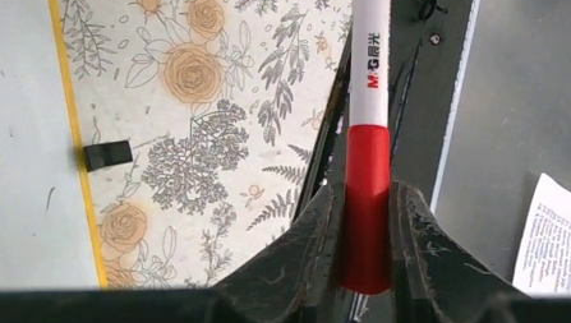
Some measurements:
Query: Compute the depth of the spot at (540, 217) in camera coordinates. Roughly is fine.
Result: 58 cm
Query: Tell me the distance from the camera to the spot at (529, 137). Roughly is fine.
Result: 58 cm
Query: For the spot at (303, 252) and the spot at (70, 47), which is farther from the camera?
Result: The spot at (70, 47)
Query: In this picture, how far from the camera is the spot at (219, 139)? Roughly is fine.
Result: 39 cm
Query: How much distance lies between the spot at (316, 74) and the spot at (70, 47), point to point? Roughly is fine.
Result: 17 cm
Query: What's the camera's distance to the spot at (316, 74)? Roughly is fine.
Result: 43 cm
